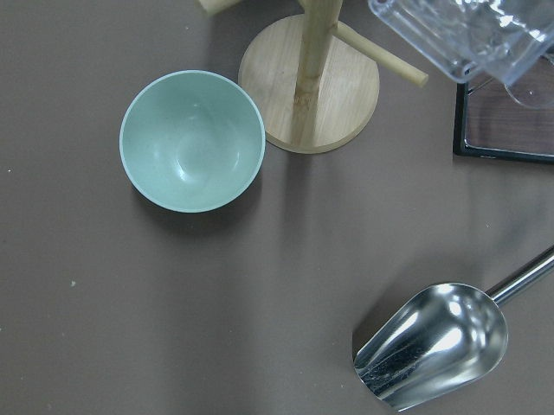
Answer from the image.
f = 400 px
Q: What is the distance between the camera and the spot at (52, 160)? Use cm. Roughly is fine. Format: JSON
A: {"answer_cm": 42}
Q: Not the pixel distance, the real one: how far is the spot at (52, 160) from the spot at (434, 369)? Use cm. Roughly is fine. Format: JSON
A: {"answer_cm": 45}
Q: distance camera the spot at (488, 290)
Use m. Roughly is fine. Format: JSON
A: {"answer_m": 0.42}
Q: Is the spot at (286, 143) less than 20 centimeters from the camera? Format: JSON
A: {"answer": false}
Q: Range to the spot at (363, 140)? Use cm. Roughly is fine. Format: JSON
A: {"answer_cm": 43}
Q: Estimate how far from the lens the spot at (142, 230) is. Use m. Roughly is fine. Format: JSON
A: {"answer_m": 0.42}
